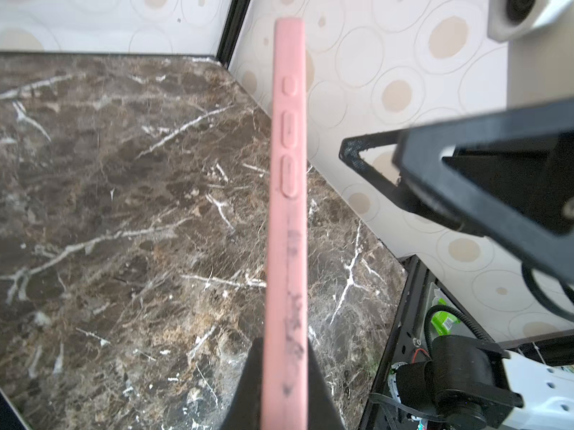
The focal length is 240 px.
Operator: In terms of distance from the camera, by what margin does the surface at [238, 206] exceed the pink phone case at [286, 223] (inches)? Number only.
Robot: 13.7
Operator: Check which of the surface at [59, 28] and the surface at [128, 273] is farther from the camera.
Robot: surface at [59, 28]
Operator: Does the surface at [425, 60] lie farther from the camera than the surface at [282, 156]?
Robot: Yes.
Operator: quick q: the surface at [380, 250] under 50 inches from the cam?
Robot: Yes.
